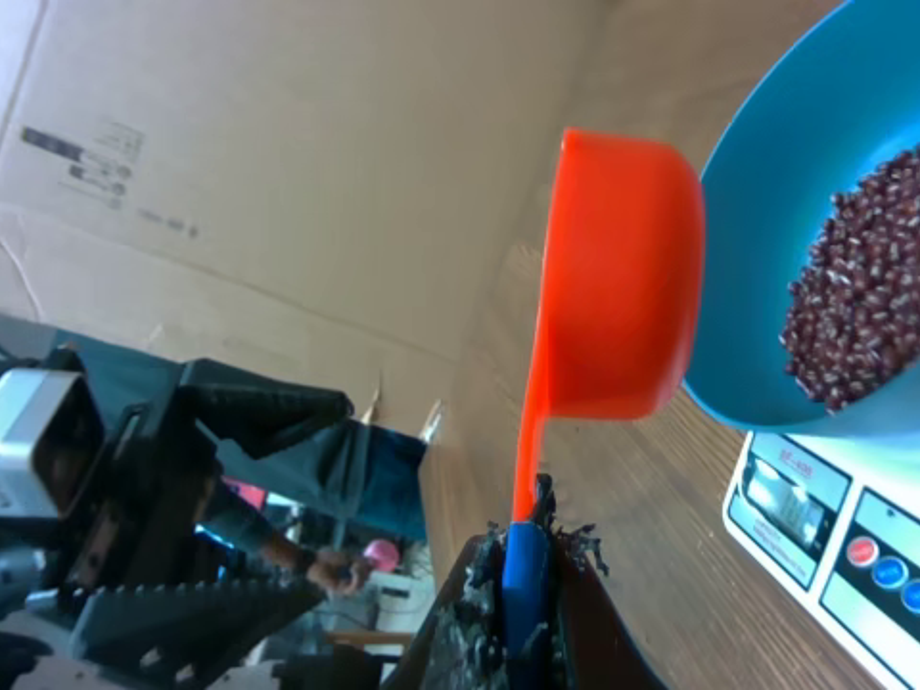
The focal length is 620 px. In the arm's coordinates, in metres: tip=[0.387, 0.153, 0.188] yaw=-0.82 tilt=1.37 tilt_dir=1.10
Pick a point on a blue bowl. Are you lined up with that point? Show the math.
Blue bowl: pixel (913, 69)
Where the gripper would land if it went straight down: right of the picture
Offset right in the picture ≈ 0.062 m (as if seen from straight overhead; perspective puts the point's pixel left of the landing spot)
Offset up in the picture ≈ 0.205 m
Picture right, in the arm's axes = (cos(yaw), sin(yaw)) = (cos(-0.82), sin(-0.82)) = (0.682, -0.731)
Picture up, in the arm's axes = (-sin(yaw), cos(yaw)) = (0.731, 0.682)
Move = offset right × picture right + offset up × picture up = 0.062 × (0.682, -0.731) + 0.205 × (0.731, 0.682) = (0.192, 0.094) m
Goal = tip + move = (0.387, 0.153) + (0.192, 0.094) = (0.579, 0.247) m
Distance to move = √(0.192² + 0.094²) = 0.214 m
Lined up (within 0.02 m)? 0.214 ≥ 0.02, so no
